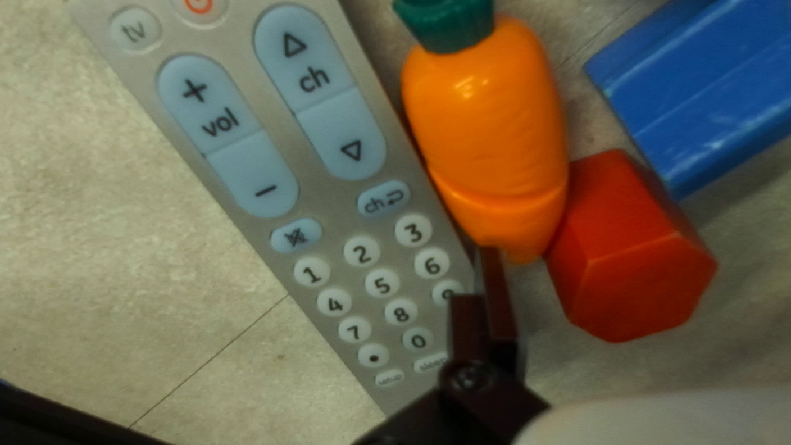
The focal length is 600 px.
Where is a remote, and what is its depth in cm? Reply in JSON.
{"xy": [212, 21], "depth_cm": 11.8}
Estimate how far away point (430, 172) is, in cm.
14.4
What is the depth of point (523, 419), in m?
0.094
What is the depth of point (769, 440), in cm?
7.4
